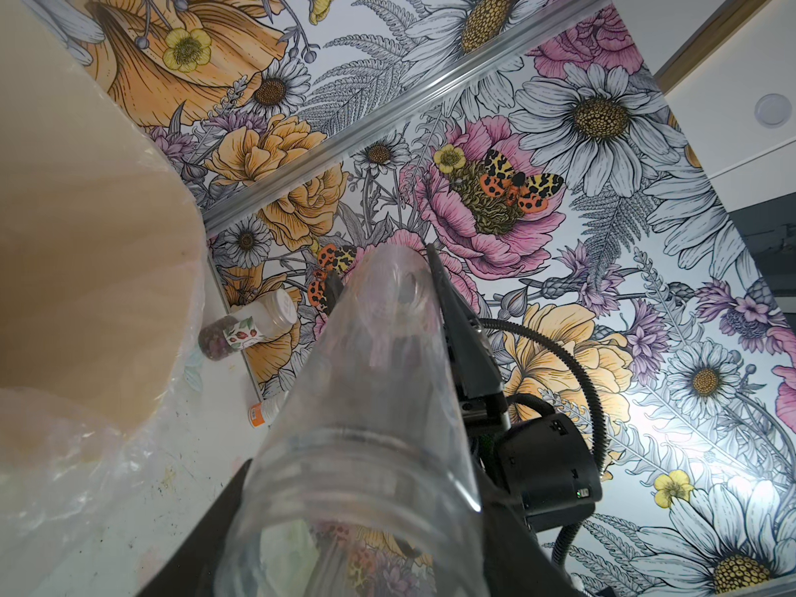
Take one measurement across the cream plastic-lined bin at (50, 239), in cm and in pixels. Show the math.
Actual span: about 24.6 cm
Edges: (49, 35), (49, 570)
Span in pixels = 570 - 35 = 535 px
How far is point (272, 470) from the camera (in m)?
0.08
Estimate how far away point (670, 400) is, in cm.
61.6
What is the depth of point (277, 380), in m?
0.78
